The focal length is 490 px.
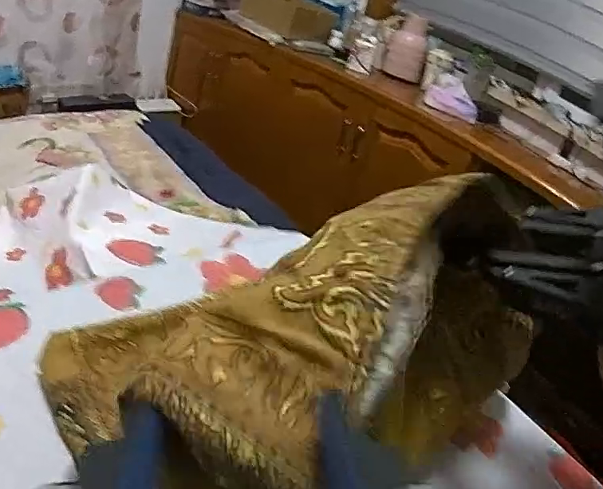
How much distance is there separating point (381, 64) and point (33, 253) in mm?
1346

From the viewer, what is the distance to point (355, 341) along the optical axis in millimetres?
133

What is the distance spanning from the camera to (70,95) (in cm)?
183.7

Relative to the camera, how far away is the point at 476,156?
4.034 feet

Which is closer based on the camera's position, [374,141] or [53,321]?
[53,321]

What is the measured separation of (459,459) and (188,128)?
6.585 ft

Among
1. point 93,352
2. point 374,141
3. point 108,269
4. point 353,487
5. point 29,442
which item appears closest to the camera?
point 353,487

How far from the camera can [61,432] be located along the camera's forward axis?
0.216 meters

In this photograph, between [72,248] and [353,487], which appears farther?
[72,248]

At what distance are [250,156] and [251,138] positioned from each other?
69 millimetres

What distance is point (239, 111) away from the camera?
183.4 centimetres

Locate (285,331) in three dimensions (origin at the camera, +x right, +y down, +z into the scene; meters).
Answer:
(-0.004, 0.023, 0.130)

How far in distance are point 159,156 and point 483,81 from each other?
1.050m

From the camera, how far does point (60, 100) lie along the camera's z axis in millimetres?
1753

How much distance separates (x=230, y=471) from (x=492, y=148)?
4.141ft

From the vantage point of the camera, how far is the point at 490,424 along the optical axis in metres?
0.332

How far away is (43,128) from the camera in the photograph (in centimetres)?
116.9

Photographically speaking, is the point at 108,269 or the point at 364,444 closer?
the point at 364,444

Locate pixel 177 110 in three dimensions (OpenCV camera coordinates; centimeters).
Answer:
(-53.6, -60.4, 208.8)

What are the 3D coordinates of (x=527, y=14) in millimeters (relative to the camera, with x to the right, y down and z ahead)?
(775, -775, 1401)

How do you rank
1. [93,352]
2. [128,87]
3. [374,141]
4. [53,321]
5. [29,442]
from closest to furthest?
[29,442], [93,352], [53,321], [374,141], [128,87]

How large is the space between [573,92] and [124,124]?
4.597ft

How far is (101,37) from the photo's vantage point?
180.0 cm
